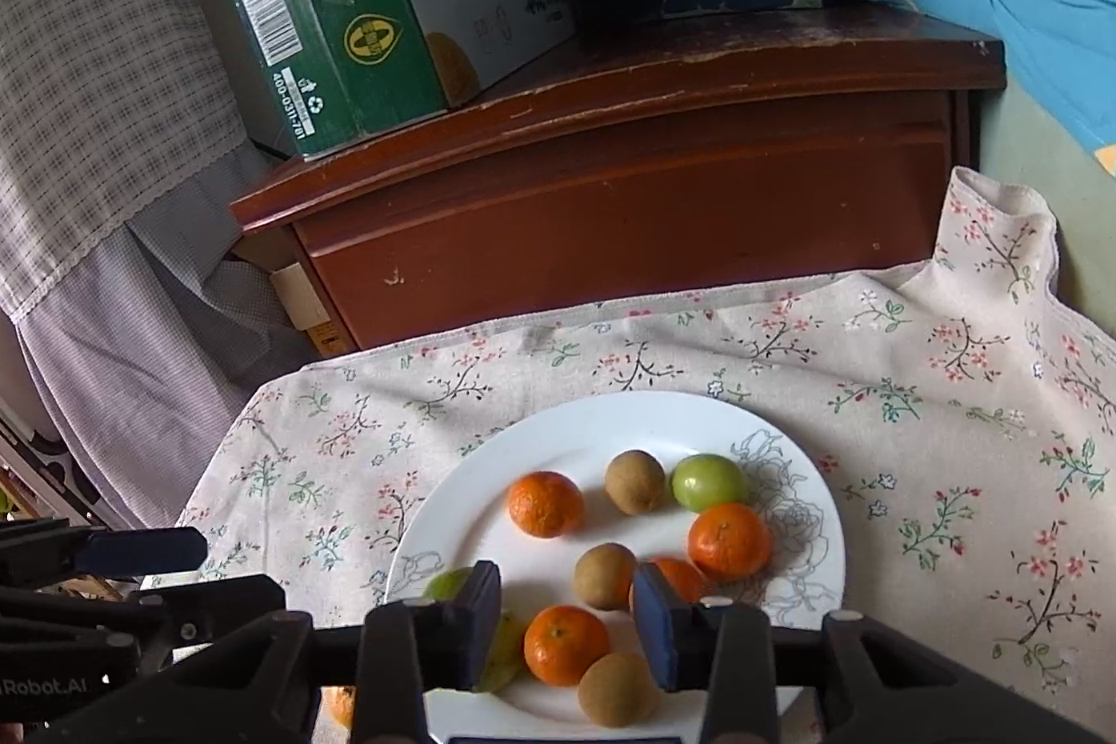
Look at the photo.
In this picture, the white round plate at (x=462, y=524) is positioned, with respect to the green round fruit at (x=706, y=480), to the left.
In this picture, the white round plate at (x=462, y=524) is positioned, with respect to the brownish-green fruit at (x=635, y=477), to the left.
